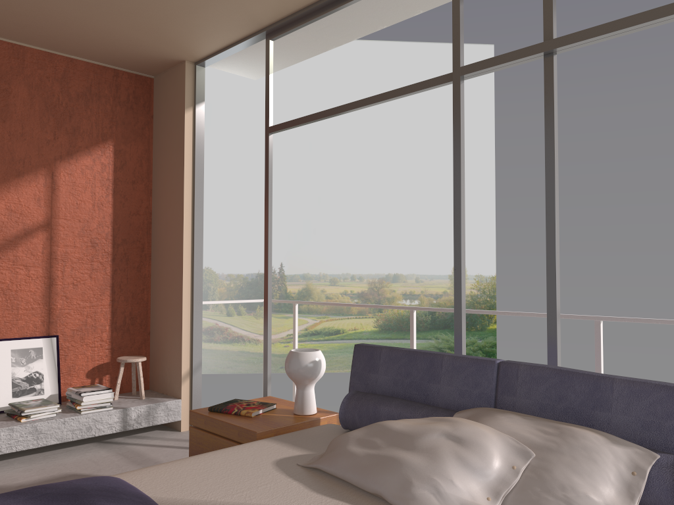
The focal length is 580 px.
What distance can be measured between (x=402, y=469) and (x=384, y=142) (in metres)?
21.1

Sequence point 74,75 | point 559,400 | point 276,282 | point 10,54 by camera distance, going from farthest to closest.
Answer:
point 276,282, point 74,75, point 10,54, point 559,400

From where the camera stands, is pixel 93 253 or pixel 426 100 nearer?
pixel 93 253

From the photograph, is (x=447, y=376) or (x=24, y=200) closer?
(x=447, y=376)

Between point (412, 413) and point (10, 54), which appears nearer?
point (412, 413)

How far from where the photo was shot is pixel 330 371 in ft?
71.7

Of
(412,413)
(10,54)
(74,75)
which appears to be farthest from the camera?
(74,75)

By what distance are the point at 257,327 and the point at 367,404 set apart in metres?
19.4

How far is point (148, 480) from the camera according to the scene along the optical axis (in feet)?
6.92

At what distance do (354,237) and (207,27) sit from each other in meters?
17.9

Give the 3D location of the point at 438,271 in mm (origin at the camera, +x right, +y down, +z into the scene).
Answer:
(3889, 743, 22324)

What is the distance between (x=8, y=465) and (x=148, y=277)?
6.19ft

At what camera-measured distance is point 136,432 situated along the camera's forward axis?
487 centimetres

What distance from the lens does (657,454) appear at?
1847 millimetres

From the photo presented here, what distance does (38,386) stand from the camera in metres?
4.59

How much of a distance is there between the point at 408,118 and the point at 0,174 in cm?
1928

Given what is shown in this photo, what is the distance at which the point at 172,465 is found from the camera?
2.28 meters

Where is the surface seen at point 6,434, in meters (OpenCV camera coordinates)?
(-2.25, 1.25, 3.98)

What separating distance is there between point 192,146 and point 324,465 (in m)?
3.55

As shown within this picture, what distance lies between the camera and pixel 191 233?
16.4ft

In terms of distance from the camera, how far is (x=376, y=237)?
22.2m

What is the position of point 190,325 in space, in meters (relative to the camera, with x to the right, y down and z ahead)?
(-1.25, 0.63, 4.98)

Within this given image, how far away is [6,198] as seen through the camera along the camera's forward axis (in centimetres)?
454
